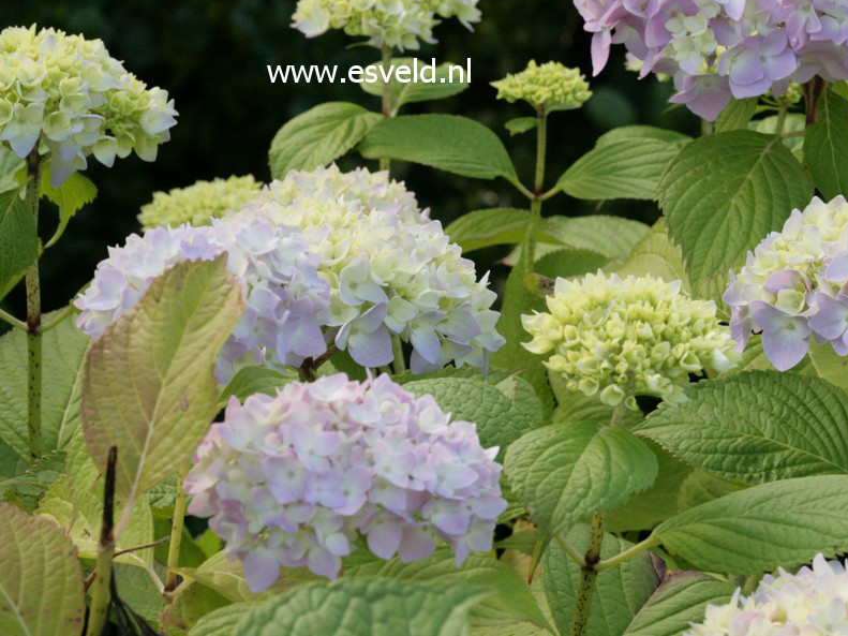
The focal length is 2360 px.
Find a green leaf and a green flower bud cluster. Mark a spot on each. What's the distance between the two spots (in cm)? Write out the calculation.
Green leaf: at (793, 521), depth ~ 86.5 cm
Green flower bud cluster: at (626, 338), depth ~ 89.5 cm
Gap across the image ~ 9.0 cm
Depth gap = 89.5 - 86.5 = 3.0 cm
Total distance = sqrt(gap across the image**2 + depth gap**2) = sqrt(9.0**2 + 3.0**2) = 9.5 cm
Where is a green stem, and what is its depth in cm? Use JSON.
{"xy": [35, 320], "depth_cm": 106.3}
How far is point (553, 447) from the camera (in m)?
0.870
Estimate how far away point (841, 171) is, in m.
1.107
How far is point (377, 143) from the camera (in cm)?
124.9
